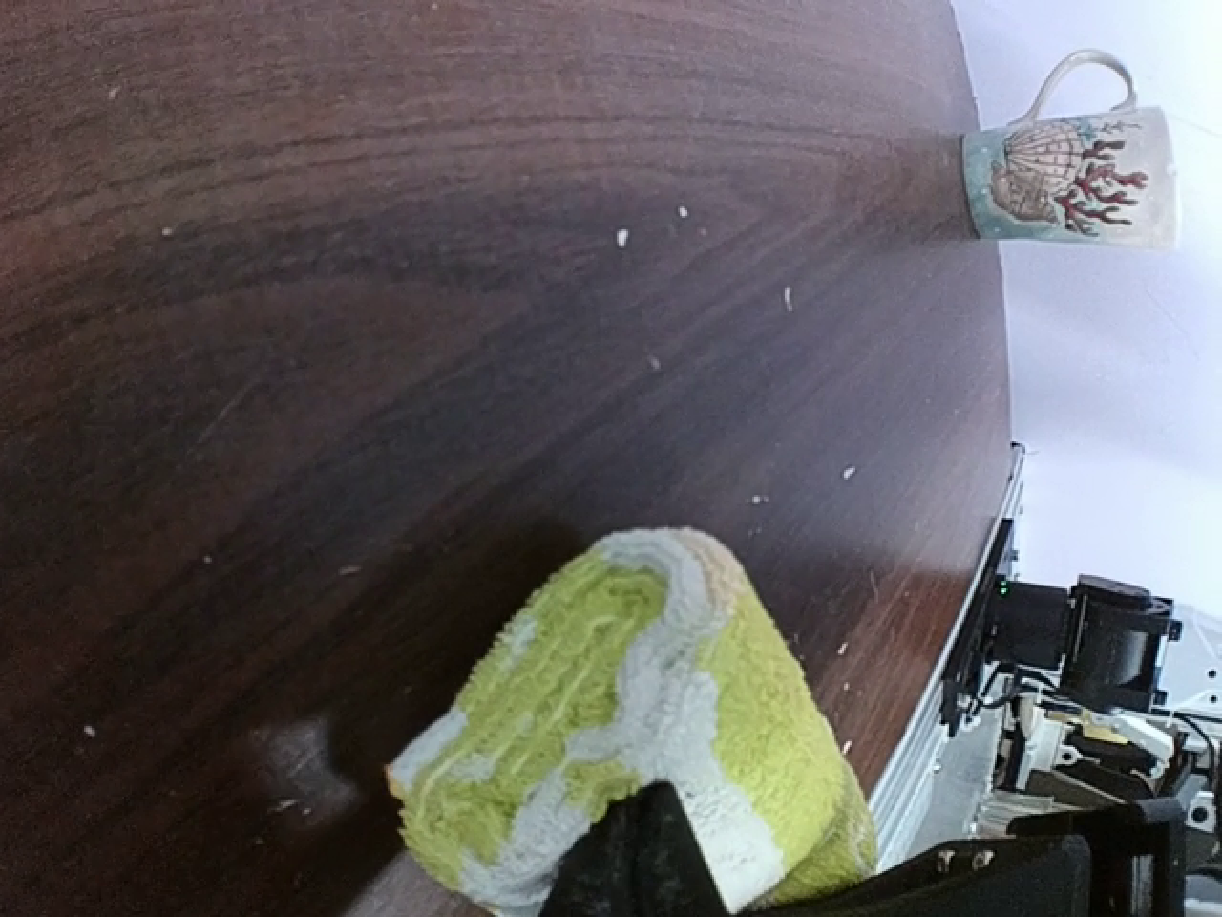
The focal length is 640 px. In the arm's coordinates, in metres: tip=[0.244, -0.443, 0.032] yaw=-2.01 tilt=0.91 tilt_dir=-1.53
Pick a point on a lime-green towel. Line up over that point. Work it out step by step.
Lime-green towel: pixel (646, 669)
Spot straight below the gripper: (531, 761)
Offset right in the picture ≈ -0.006 m, ignoring height (the point only appears right of the landing spot because of the viewpoint)
Offset up in the picture ≈ 0.028 m
Picture right, in the arm's axes = (cos(yaw), sin(yaw)) = (cos(-2.01), sin(-2.01)) = (-0.425, -0.905)
Picture up, in the arm's axes = (-sin(yaw), cos(yaw)) = (0.905, -0.425)
Move = offset right × picture right + offset up × picture up = -0.006 × (-0.425, -0.905) + 0.028 × (0.905, -0.425) = (0.028, -0.006) m
New position = tip + move = (0.244, -0.443) + (0.028, -0.006) = (0.272, -0.449) m
Distance to move = √(0.028² + (-0.006)²) = 0.029 m
Lined up before the move (within 0.02 m)? 0.029 ≥ 0.02, so no
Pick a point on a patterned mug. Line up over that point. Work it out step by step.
Patterned mug: pixel (1093, 176)
Spot straight below the gripper: (531, 761)
Offset right in the picture ≈ 0.328 m
Offset up in the picture ≈ 0.219 m
Picture right, in the arm's axes = (cos(yaw), sin(yaw)) = (cos(-2.01), sin(-2.01)) = (-0.425, -0.905)
Picture up, in the arm's axes = (-sin(yaw), cos(yaw)) = (0.905, -0.425)
Move = offset right × picture right + offset up × picture up = 0.328 × (-0.425, -0.905) + 0.219 × (0.905, -0.425) = (0.059, -0.390) m
New position = tip + move = (0.244, -0.443) + (0.059, -0.390) = (0.303, -0.833) m
Distance to move = √(0.059² + (-0.390)²) = 0.394 m
Lined up before the move (within 0.02 m)? 0.394 ≥ 0.02, so no
